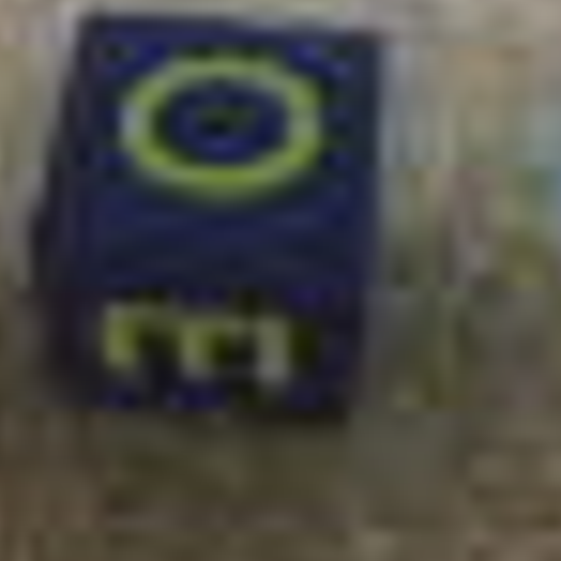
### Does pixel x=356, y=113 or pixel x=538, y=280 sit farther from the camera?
pixel x=538, y=280

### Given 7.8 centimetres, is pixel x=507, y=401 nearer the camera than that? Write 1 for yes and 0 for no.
0

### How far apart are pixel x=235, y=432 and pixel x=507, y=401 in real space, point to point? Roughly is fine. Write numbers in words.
three centimetres

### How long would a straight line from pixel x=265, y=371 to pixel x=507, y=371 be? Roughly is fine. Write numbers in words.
three centimetres

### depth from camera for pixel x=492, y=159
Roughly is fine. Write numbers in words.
twenty-one centimetres

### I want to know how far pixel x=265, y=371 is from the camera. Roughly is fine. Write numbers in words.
eighteen centimetres

